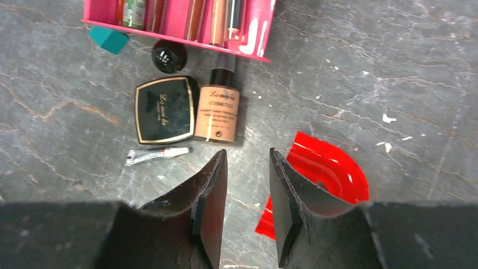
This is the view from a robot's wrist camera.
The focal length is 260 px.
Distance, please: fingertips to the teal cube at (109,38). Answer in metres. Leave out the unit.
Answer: 0.227
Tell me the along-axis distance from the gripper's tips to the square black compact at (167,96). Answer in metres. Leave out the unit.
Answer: 0.103
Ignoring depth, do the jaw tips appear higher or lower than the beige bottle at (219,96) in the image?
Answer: lower
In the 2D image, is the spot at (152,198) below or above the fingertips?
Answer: below
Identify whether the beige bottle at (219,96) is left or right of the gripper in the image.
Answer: left
